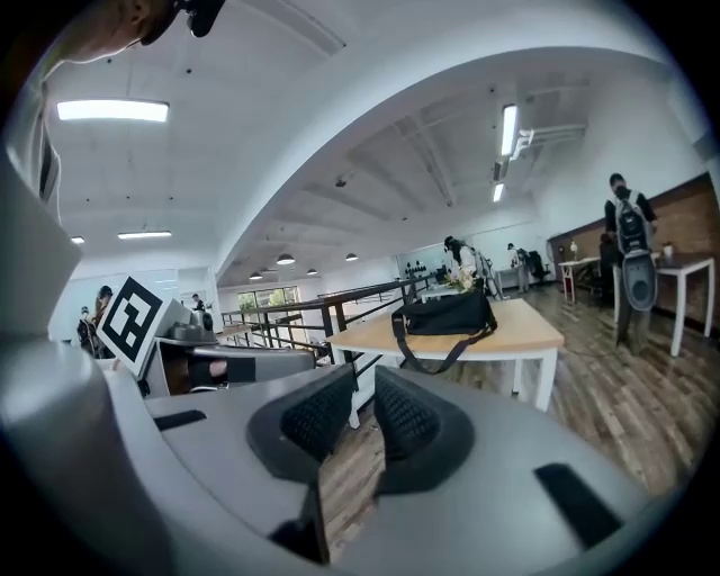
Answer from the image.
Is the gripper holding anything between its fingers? No, there is nothing between the gripper's fingers.
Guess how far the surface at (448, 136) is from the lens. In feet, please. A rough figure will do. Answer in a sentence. The surface at (448, 136) sits 8 feet from the camera.
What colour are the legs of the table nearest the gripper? The table's legs are white.
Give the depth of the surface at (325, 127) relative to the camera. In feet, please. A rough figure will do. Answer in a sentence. Relative to the camera, the surface at (325, 127) sits at a depth of 3 feet.
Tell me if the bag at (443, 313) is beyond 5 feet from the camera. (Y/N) N
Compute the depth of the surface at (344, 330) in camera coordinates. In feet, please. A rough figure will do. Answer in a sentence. In camera coordinates, the surface at (344, 330) has a depth of 5 feet.
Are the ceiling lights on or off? They are on.
